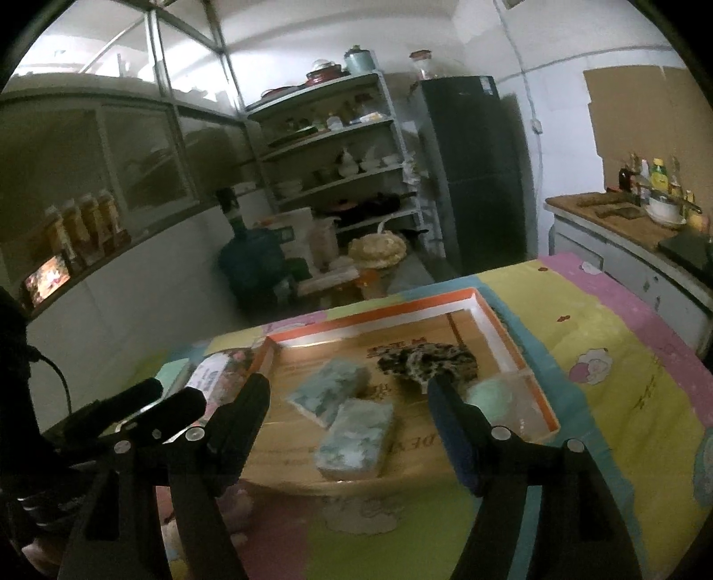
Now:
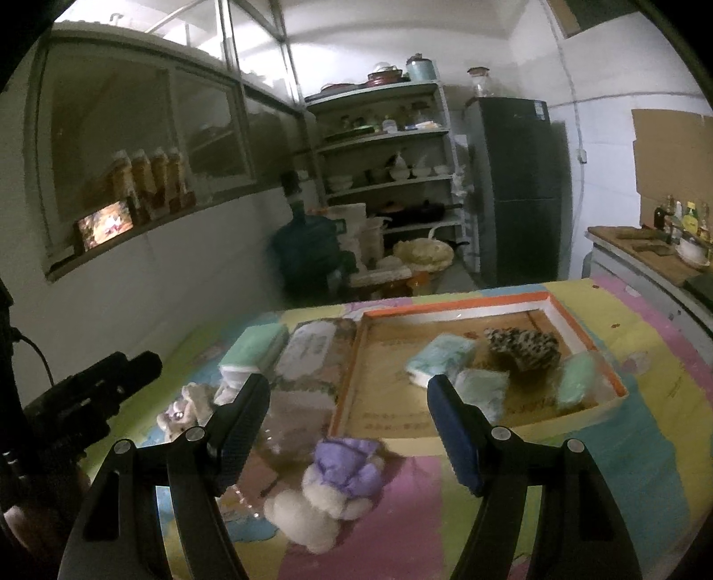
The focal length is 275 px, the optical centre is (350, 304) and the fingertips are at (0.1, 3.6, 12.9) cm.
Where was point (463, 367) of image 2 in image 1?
[346, 398]
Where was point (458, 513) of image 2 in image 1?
[324, 556]
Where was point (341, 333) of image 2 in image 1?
[231, 365]
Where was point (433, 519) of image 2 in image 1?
[299, 561]
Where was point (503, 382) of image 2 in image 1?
[385, 417]
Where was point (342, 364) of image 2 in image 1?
[225, 400]
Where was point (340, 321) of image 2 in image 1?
[235, 352]
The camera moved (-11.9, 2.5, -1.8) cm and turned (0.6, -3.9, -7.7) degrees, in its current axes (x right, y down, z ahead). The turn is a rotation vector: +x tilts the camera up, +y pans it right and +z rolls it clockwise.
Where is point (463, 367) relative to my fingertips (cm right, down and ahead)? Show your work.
In image 1: (346, 398)
Lens distortion: too large to triangulate
Depth by eye ≈ 27.1 cm
Right of the camera ≈ 12.1 cm
Down from the camera ≈ 6.7 cm
From the fingertips = (right, down, depth) - fingertips = (12.1, 6.7, 27.1) - (0.1, 3.6, 12.9) = (12.0, 3.1, 14.2) cm
Would the fingertips close on that exact spot? no
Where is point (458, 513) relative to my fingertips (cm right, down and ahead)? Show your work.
In image 1: (324, 556)
Lens distortion: too large to triangulate
Depth by eye ≈ 15.5 cm
Right of the camera ≈ 8.4 cm
Down from the camera ≈ 16.1 cm
From the fingertips = (right, down, depth) - fingertips = (8.4, 16.1, 15.5) - (0.1, 3.6, 12.9) = (8.3, 12.5, 2.6) cm
Would the fingertips close on that exact spot? no
